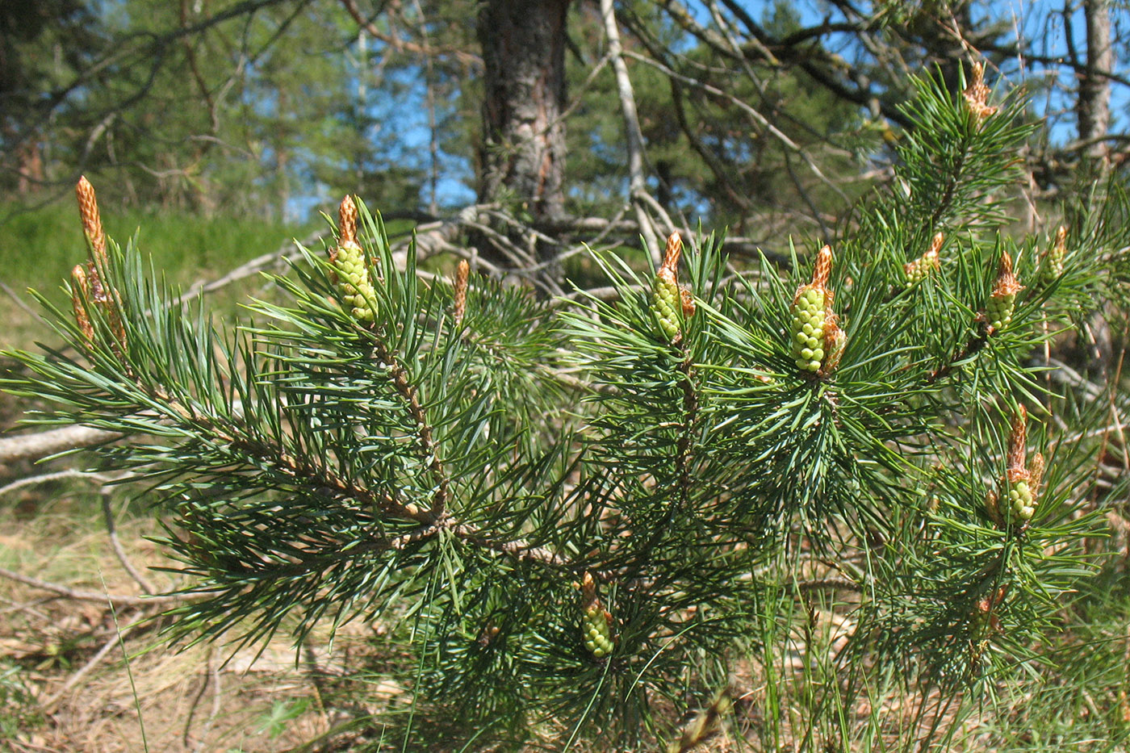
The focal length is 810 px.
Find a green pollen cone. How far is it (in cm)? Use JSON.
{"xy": [808, 329], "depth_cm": 27.5}
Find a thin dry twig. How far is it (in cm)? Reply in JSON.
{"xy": [119, 546], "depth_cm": 64.6}
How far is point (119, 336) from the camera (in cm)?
29.1
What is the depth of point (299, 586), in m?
0.327
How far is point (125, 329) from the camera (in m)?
0.288
